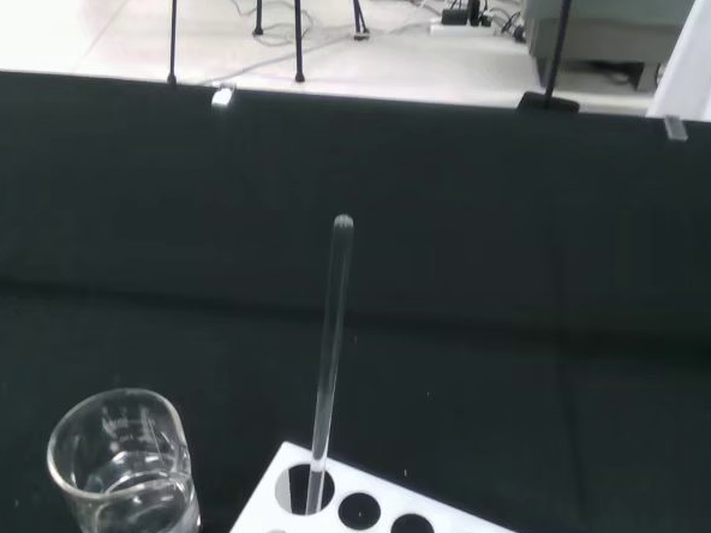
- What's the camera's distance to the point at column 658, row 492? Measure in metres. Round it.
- Somewhere near 0.48 m.
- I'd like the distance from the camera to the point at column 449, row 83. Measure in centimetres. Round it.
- About 236 cm.
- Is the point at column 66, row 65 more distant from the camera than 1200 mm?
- yes
